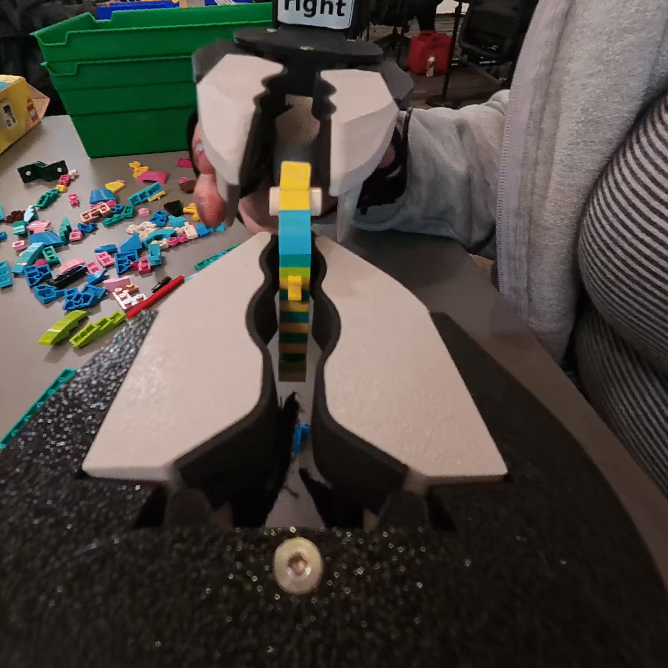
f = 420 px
What's the range from the camera to the surface at (435, 375)?
[1] 5.6 centimeters
[2] 3.8 centimeters
[3] 8.4 centimeters
3

Let me know the depth of the surface at (462, 378).
[1] 16.5 centimeters
[2] 6.0 centimeters
[3] 11.8 centimeters
[4] 8.4 centimeters
4

What is the distance between the camera and the surface at (666, 82)?
[1] 18.9 centimeters
[2] 82.4 centimeters
[3] 39.4 centimeters
[4] 9.0 centimeters
1

Between the surface at (193, 121) and the surface at (489, 228), which is further from where the shot was taken?
[1] the surface at (489, 228)
[2] the surface at (193, 121)
1

i need the depth for the surface at (656, 539)
[1] 11.7 centimeters
[2] 18.3 centimeters
[3] 4.9 centimeters
[4] 7.5 centimeters
2

What is the depth value of the surface at (55, 170)?
[1] 23.7 centimeters
[2] 39.3 centimeters
2

Please compute the straight-line distance between the surface at (462, 378) and the surface at (193, 121).
[1] 117.5 centimeters
[2] 41.5 centimeters
[3] 69.8 centimeters
[4] 24.6 centimeters
4

